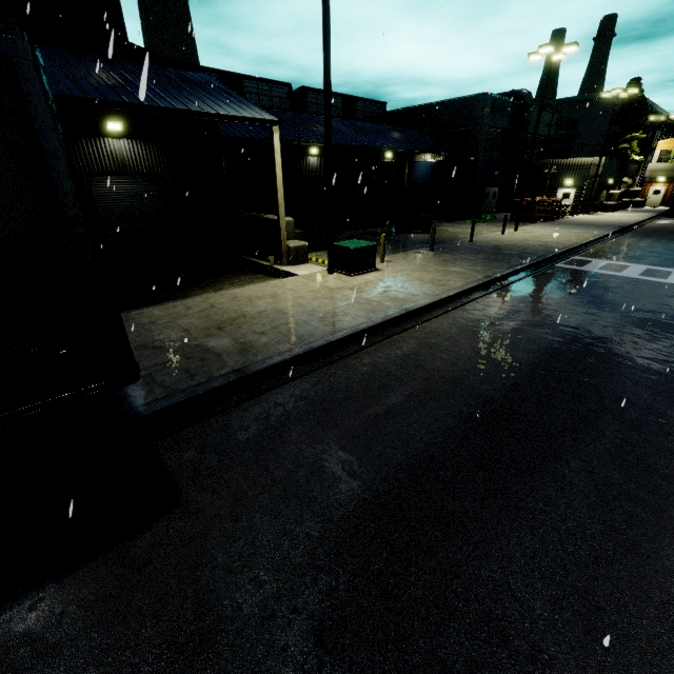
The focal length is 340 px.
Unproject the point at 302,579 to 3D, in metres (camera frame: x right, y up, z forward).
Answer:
(-0.34, -2.42, 3.35)

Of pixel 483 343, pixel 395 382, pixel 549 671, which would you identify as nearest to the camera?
pixel 549 671

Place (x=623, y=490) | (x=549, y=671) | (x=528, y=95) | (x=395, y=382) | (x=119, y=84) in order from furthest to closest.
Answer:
1. (x=528, y=95)
2. (x=119, y=84)
3. (x=395, y=382)
4. (x=623, y=490)
5. (x=549, y=671)

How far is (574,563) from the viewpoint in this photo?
136 inches

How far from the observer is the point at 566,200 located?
33656mm

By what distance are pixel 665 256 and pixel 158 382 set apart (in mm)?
22623

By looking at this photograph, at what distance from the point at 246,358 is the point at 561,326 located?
810 centimetres

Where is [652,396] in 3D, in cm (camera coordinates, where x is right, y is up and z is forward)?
(569, -107, 608)

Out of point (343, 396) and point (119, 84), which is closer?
point (343, 396)

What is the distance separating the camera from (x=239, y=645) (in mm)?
2887

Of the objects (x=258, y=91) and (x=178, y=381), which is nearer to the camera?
(x=178, y=381)

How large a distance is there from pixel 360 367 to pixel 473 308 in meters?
5.08

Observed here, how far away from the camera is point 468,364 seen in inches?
283

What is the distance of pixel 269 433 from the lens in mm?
5297

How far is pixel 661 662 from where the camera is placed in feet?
9.03

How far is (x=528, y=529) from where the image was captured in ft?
12.5

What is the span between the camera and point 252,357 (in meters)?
7.02

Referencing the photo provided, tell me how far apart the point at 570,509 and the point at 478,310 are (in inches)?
272

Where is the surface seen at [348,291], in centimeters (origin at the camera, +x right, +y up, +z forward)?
(36, 151, 1112)

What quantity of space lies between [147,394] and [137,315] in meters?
4.41

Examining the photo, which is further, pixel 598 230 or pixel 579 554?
pixel 598 230

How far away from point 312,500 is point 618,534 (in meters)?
3.47

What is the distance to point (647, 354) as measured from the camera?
7.52m
